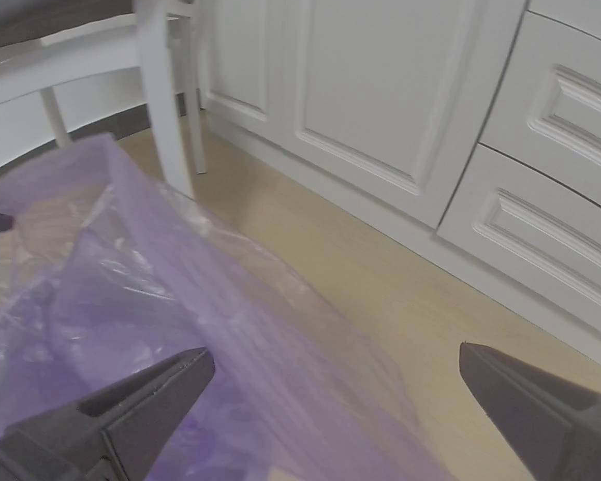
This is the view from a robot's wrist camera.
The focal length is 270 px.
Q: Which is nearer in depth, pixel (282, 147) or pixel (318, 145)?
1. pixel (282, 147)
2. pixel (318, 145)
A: 2
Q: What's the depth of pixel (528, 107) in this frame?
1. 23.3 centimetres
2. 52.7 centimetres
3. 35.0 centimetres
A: 1
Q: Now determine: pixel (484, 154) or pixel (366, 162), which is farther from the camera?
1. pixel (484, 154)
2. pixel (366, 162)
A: 2
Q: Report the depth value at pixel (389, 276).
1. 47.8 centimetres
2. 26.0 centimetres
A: 1
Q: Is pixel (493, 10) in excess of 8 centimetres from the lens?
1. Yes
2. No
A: 1
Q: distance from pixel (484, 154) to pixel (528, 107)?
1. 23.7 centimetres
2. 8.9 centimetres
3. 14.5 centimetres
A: 2
